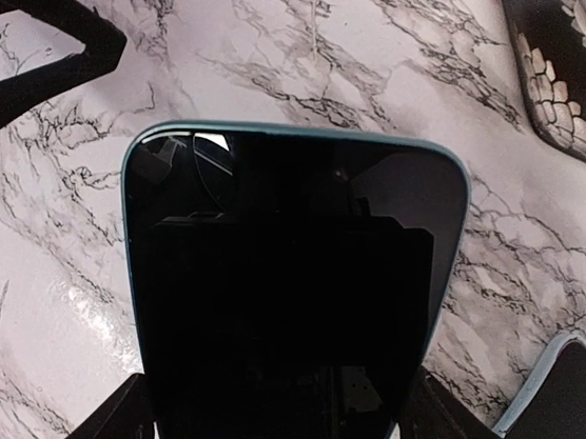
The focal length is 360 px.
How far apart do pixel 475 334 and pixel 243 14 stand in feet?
0.658

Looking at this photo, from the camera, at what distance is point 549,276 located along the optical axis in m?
0.155

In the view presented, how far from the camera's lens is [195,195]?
84 mm

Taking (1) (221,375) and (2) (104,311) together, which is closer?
(1) (221,375)

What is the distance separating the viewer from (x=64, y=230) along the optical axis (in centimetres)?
15.3

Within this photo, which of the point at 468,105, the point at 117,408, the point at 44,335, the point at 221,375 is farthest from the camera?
the point at 468,105

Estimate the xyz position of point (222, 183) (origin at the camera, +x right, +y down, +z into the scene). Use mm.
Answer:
(-17, -9, 86)

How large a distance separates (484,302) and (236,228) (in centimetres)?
12.8

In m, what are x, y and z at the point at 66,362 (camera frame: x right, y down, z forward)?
(-0.108, 0.070, 0.143)

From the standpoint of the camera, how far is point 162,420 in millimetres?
96

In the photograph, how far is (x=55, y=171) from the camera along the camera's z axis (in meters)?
0.158

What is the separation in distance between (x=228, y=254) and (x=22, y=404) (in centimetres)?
16.3

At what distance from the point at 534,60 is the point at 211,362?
21.7cm

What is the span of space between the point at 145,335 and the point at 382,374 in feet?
0.217

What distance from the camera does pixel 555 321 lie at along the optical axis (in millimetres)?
151

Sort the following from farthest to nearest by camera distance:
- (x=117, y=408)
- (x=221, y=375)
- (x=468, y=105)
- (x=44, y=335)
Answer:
(x=468, y=105), (x=44, y=335), (x=221, y=375), (x=117, y=408)

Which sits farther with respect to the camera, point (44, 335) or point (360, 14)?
point (360, 14)

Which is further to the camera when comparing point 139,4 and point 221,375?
point 139,4

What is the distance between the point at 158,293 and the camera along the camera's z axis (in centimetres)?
8.7

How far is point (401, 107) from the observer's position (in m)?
0.167

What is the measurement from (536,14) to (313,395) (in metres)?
0.248

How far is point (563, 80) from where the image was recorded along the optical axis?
163 mm

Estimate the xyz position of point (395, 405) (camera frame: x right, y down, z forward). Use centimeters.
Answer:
(3.2, 5.7, 9.8)
